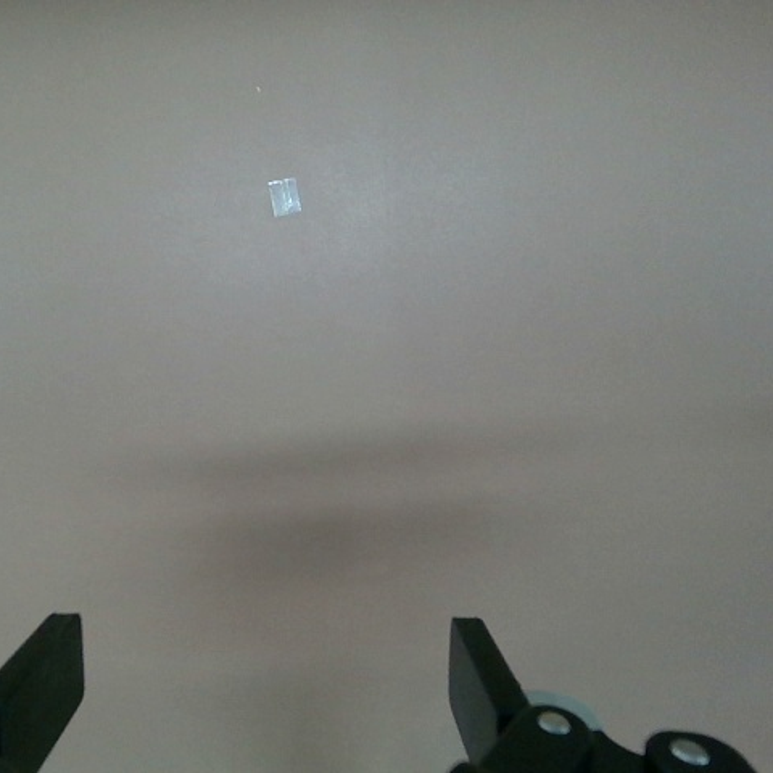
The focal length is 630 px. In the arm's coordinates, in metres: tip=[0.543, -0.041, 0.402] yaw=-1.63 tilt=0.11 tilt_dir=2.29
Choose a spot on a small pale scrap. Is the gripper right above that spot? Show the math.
Small pale scrap: pixel (282, 189)
Where the gripper would land: (331, 387)
Error right in the image ≈ -0.041 m
Error up in the image ≈ 0.176 m
Image right, in the arm's axes = (cos(yaw), sin(yaw)) = (cos(-1.63), sin(-1.63)) = (-0.059, -0.998)
Image up, in the arm's axes = (-sin(yaw), cos(yaw)) = (0.998, -0.059)
Move = error right * image right + error up * image up = -0.041 * (-0.059, -0.998) + 0.176 * (0.998, -0.059) = (0.178, 0.031) m
Goal = tip + move = (0.543, -0.041) + (0.178, 0.031) = (0.721, -0.010) m
Length of the move = sqrt(0.178^2 + 0.031^2) = 0.181 m
Lined up (within 0.02 m)? 0.181 >= 0.02, so no
